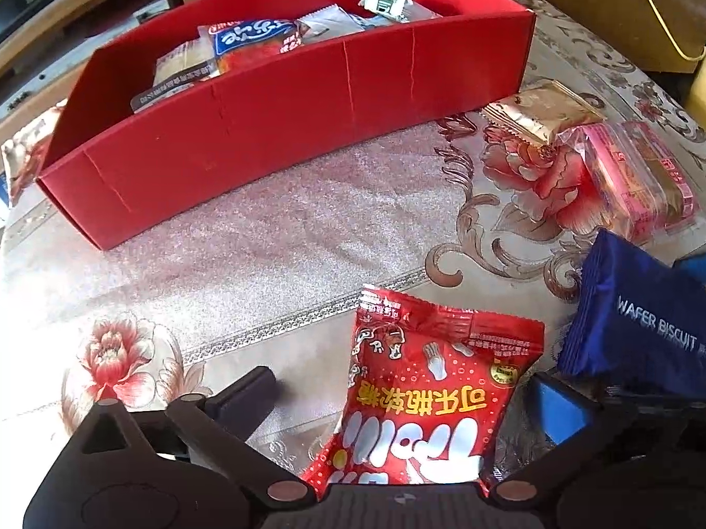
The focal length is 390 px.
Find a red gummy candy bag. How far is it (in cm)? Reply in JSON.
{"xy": [432, 375], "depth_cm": 13.4}
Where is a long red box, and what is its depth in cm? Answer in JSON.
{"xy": [120, 171], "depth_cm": 14.6}
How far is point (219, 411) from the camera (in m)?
0.094
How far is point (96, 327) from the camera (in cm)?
15.6
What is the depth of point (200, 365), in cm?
15.0
